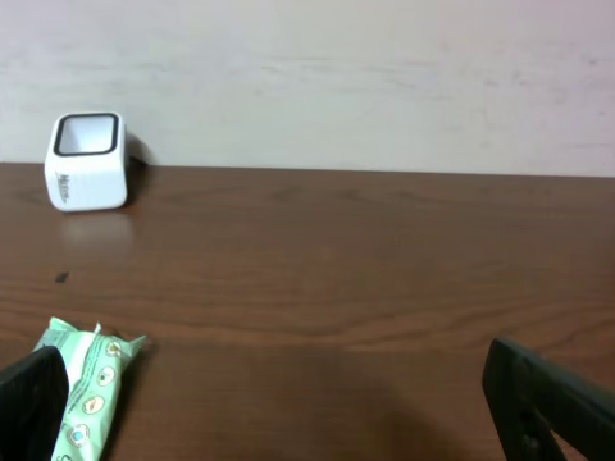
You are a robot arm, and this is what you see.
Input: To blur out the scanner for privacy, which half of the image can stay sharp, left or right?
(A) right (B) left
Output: (A)
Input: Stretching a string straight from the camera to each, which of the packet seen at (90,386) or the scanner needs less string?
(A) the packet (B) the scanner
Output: (A)
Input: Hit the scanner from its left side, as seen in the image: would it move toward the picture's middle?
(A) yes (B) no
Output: (A)
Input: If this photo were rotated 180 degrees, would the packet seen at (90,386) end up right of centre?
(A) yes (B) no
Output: (A)
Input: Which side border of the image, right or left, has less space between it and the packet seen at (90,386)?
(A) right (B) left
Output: (B)
